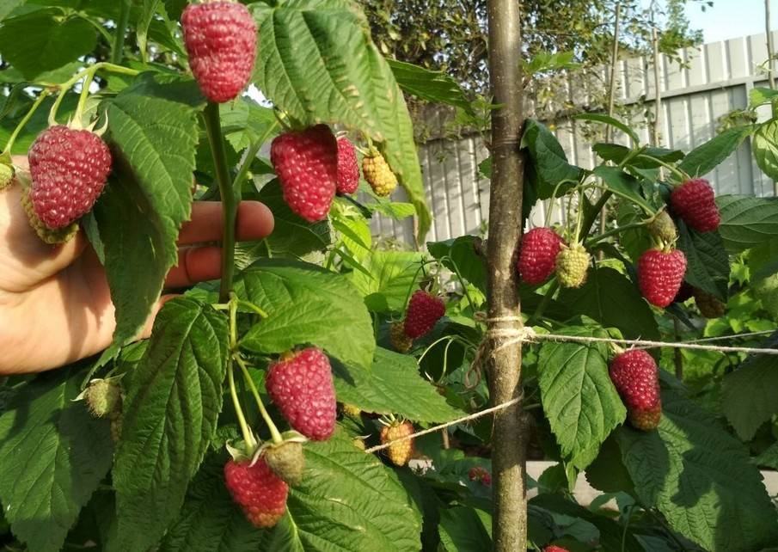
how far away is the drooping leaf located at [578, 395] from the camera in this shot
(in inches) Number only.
21.4
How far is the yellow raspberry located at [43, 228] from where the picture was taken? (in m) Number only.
0.417
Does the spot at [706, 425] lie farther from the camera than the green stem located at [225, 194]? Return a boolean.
true
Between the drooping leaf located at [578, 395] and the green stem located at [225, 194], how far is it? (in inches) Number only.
7.8
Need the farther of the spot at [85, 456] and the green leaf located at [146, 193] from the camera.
spot at [85, 456]
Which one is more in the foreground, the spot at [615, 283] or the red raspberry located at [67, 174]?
red raspberry located at [67, 174]
